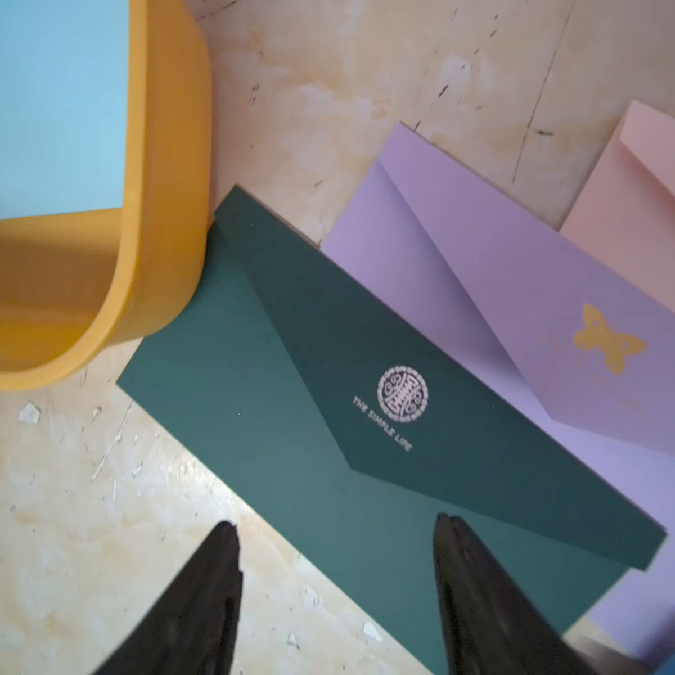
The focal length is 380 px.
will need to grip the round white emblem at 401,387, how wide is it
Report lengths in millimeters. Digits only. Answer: 21
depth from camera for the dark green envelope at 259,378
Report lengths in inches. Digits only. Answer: 7.0
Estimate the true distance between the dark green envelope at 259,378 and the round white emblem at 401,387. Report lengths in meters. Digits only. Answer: 0.066
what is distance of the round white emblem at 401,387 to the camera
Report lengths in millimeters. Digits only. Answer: 156
